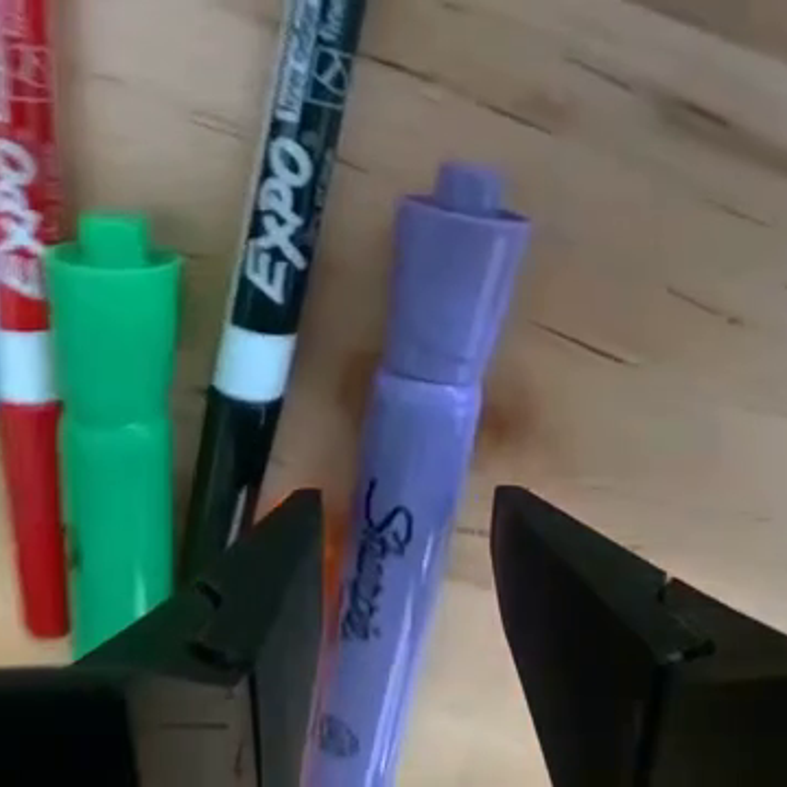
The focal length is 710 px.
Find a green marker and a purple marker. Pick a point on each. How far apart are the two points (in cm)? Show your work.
Green marker: at (119, 416), depth ≈ 10.3 cm
Purple marker: at (398, 482), depth ≈ 10.5 cm
Offset in the image plane ≈ 4.2 cm
Depth offset = 10.5 - 10.3 = 0.2 cm
Distance = √(offset in the image plane² + depth offset²) = √(4.2² + 0.2²) = 4.2 cm
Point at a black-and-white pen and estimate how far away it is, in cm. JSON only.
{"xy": [269, 285], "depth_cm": 9.9}
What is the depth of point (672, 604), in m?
0.069
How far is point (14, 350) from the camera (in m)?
0.101
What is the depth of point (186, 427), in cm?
11.7
